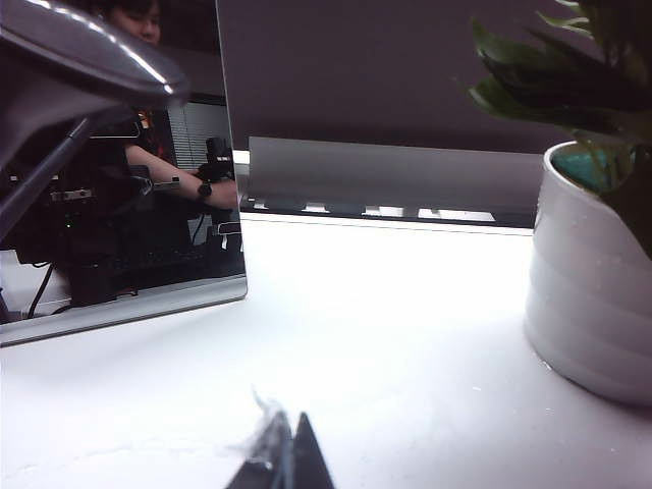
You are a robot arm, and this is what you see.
the potted plant @ [591, 295] less than 0.5 meters from the end effector fingertips
(Y/N) Y.
